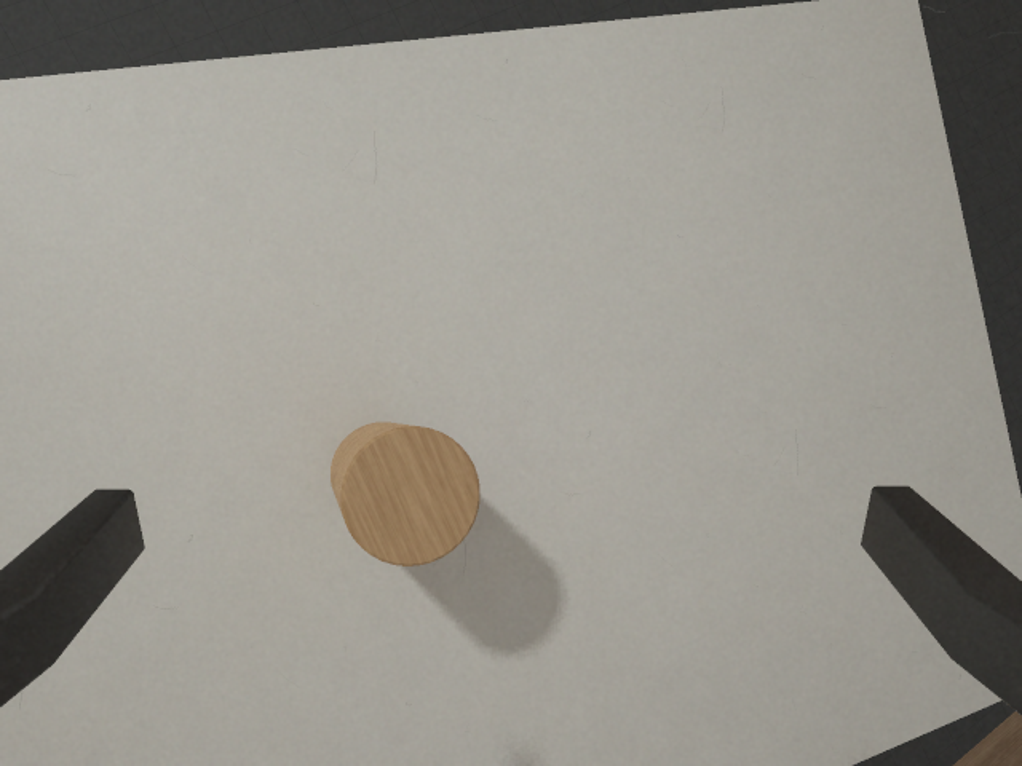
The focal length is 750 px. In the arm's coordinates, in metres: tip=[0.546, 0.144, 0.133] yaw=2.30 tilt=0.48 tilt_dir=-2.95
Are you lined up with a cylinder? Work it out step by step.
Cylinder: pixel (404, 492)
Going straight down, the gripper lands at: (406, 466)
Offset right in the picture ~ 0.000 m
Offset up in the picture ~ -0.006 m
Picture right, in the arm's axes = (cos(yaw), sin(yaw)) = (cos(2.30), sin(2.30)) = (-0.666, 0.746)
Picture up, in the arm's axes = (-sin(yaw), cos(yaw)) = (-0.746, -0.666)
Move = offset right * picture right + offset up * picture up = 0.000 * (-0.666, 0.746) + (-0.006) * (-0.746, -0.666) = (0.004, 0.004) m
Target = tip + move = (0.546, 0.144) + (0.004, 0.004) = (0.550, 0.148) m
Length of the move = sqrt(0.004**2 + 0.004**2) = 0.006 m
Lined up (within 0.02 m)? 0.006 < 0.02, so yes
